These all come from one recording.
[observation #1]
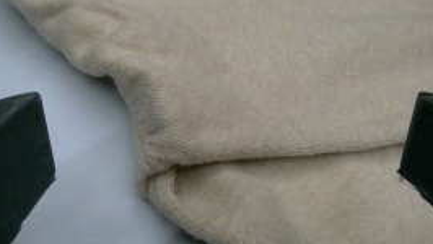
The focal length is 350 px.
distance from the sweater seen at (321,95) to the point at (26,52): 15.4 centimeters
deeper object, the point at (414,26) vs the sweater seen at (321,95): The point at (414,26)
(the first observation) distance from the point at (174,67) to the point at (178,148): 4.1 centimeters
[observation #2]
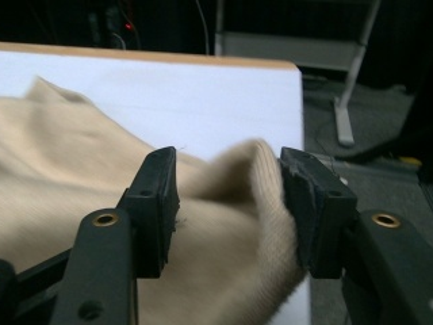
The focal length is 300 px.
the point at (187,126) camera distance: 32.6 centimeters
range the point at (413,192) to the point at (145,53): 118.5 centimeters
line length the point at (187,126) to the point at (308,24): 152.1 centimeters
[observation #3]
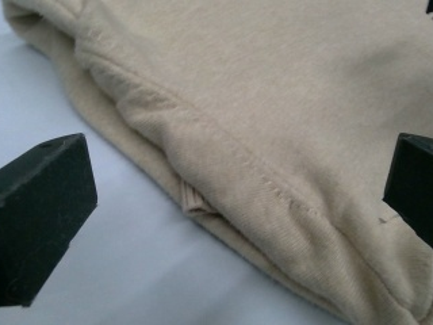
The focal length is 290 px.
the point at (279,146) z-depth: 15.8 centimeters
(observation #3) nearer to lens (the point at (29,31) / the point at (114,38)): The point at (114,38)
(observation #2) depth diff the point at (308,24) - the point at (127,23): -39.3 centimeters
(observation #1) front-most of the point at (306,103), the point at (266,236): The point at (266,236)
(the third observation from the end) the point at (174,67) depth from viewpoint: 15.4 centimeters
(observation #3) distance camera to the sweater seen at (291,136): 16.8 centimeters
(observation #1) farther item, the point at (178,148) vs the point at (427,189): The point at (178,148)
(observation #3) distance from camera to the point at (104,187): 15.0 centimeters
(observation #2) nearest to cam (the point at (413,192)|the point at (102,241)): The point at (102,241)
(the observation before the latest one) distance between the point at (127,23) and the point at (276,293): 221.3 centimeters
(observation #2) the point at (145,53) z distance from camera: 54.4 centimeters
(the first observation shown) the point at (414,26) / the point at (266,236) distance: 17.7 centimeters
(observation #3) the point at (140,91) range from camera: 14.9 centimeters
